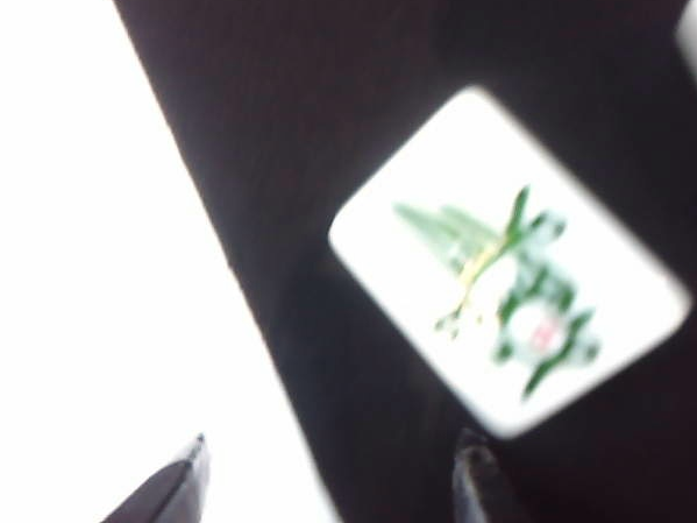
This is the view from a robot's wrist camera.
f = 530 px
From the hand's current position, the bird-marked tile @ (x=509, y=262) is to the right.
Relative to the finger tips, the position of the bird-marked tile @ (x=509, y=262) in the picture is higher.
